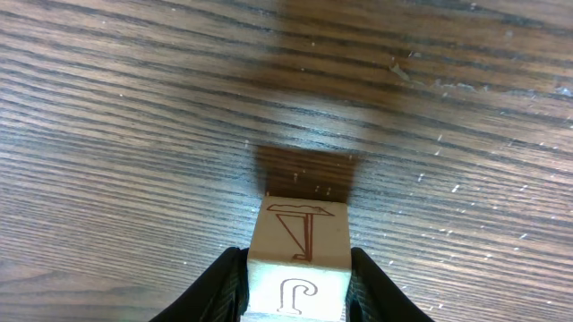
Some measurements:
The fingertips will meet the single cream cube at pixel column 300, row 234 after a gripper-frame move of 0.5cm right, 1.2cm up and 0.1cm forward.
